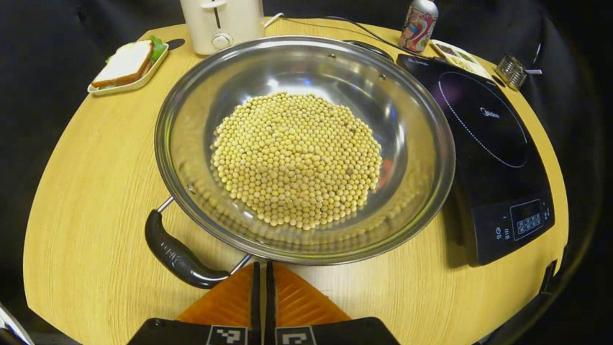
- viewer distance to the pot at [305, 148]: 22.2 centimetres
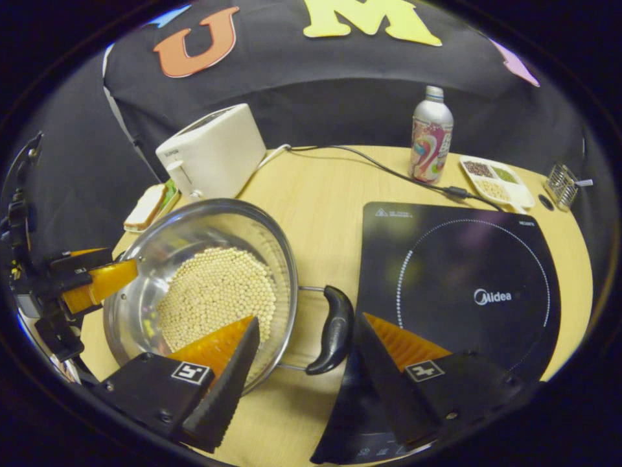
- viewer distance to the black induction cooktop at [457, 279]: 15.9 centimetres
